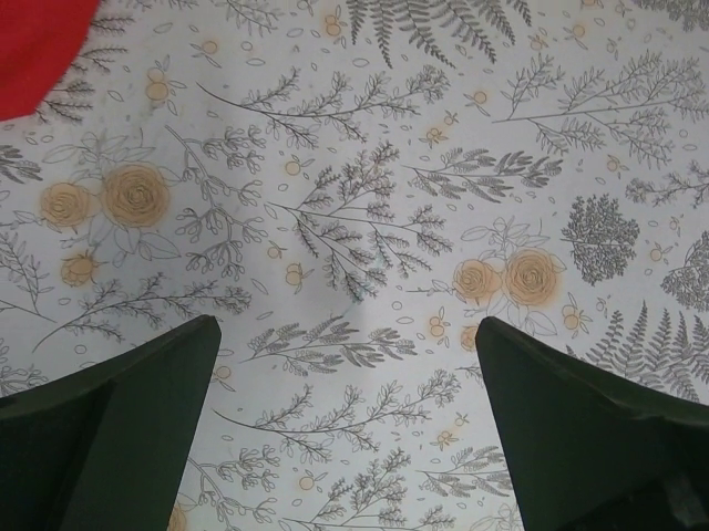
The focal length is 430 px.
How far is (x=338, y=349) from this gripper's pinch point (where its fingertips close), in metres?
0.13

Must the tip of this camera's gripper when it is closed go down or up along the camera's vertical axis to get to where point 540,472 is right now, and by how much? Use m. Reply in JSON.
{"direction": "down", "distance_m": 0.029}

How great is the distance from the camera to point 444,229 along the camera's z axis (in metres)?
0.28

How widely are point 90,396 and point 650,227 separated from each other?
350mm

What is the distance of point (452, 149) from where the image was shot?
28.5cm

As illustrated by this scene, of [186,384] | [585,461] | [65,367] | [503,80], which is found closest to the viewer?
[585,461]

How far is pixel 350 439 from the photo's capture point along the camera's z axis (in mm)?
279

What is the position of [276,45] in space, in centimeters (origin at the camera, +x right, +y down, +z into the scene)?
(-5.1, -14.2, 26.9)

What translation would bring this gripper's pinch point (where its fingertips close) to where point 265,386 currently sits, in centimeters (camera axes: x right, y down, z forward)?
(-5.4, 5.4, 12.2)

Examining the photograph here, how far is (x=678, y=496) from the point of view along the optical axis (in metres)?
0.06

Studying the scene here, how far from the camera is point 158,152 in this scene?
0.26 meters

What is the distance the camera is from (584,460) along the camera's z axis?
0.269 feet

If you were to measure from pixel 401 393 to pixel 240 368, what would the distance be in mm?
105

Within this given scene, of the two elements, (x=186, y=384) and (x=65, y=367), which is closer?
(x=186, y=384)

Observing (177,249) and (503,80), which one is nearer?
(177,249)

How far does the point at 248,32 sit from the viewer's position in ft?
0.88

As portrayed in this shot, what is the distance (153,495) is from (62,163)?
0.23 m

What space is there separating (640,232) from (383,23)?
9.07 inches

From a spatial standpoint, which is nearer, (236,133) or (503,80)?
(236,133)

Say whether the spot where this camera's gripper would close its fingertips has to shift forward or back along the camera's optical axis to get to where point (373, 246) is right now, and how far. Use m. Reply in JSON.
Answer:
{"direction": "forward", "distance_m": 0.130}

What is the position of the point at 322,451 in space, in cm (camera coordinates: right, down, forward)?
(-2.2, 11.6, 27.7)

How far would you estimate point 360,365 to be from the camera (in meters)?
0.28

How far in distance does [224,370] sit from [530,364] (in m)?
0.21

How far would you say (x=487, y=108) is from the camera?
288 mm

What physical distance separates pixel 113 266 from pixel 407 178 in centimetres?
19.0

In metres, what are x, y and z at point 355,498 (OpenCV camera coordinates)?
(-0.001, 0.149, 0.280)

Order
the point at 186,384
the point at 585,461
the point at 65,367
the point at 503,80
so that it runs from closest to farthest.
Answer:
the point at 585,461
the point at 186,384
the point at 65,367
the point at 503,80
